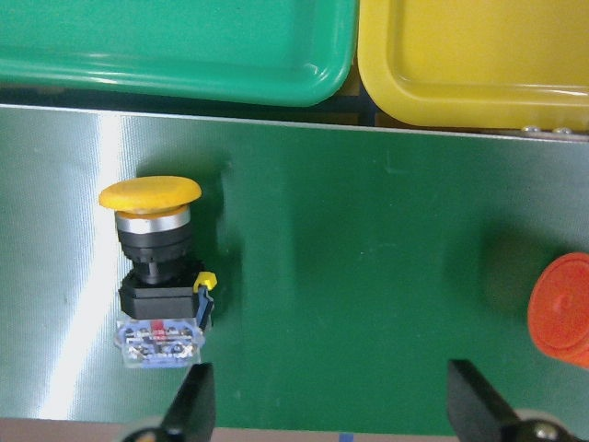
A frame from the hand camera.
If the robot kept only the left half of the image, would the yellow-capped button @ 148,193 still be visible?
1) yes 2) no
1
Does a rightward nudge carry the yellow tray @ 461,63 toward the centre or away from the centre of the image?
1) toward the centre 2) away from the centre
2
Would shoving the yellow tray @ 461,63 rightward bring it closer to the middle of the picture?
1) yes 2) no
2
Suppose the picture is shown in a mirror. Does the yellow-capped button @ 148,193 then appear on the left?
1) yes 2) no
2
